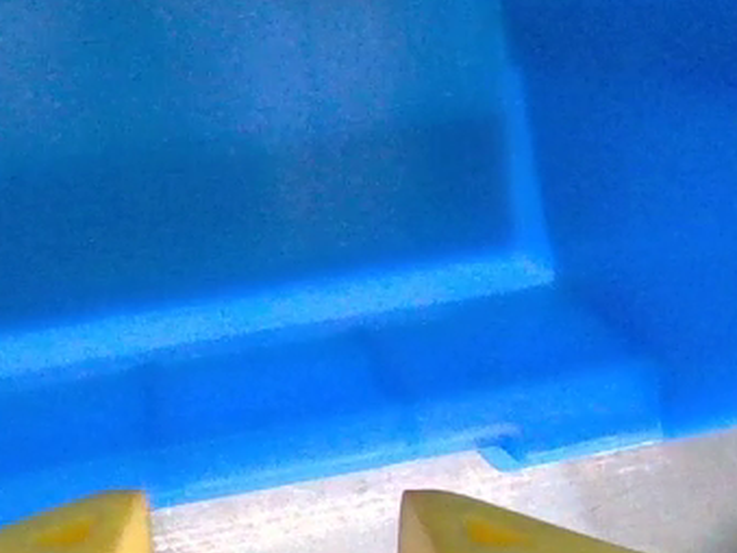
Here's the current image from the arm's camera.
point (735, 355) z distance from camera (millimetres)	135
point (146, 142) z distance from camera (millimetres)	166
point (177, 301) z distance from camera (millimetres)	175
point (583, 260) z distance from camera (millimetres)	175
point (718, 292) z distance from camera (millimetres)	137
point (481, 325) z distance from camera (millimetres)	173
